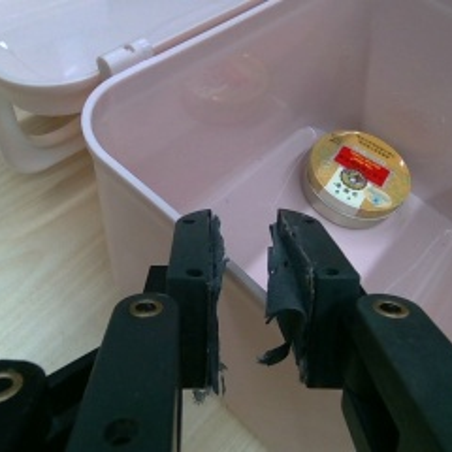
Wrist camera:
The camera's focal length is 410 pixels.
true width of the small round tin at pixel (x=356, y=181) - 68 mm.
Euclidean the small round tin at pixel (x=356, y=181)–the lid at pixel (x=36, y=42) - 203 mm.
